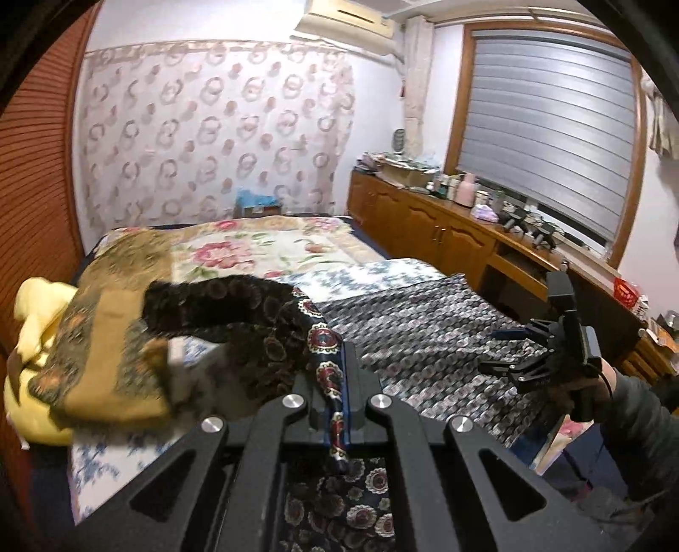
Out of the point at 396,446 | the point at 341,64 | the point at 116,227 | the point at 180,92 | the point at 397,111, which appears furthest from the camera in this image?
the point at 397,111

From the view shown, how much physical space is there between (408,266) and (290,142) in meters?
1.78

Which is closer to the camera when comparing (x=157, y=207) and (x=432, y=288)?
(x=432, y=288)

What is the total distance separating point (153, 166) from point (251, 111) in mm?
853

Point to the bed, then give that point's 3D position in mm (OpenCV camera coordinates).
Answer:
(263,251), at (-333, -143, 1147)

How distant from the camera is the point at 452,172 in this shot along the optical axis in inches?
71.96

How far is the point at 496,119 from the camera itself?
1373 millimetres

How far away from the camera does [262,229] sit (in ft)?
4.40

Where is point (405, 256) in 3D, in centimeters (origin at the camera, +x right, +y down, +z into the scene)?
(49.7, -19.2, 185.2)

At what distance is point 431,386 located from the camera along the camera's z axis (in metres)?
0.28

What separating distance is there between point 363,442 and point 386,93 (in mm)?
2670

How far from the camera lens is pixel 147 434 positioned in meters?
0.17

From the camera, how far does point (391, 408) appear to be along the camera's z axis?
77 mm

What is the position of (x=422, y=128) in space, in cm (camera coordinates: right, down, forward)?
(74.3, -135.4, 191.1)

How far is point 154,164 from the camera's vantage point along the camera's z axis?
1431mm

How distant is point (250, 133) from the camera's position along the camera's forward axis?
1.70 meters

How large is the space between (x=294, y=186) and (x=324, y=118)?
63.9 cm

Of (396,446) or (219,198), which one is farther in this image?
(219,198)
